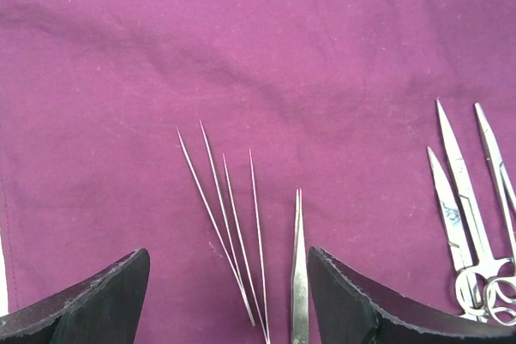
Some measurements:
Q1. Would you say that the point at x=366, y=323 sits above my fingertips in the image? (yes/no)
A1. no

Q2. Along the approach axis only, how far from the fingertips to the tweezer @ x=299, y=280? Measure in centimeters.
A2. 1.8 cm

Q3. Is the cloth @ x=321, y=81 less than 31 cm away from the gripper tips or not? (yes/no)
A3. yes

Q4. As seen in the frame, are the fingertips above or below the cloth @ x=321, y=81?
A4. below

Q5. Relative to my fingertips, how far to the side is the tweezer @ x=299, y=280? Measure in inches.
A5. 1.6 in right

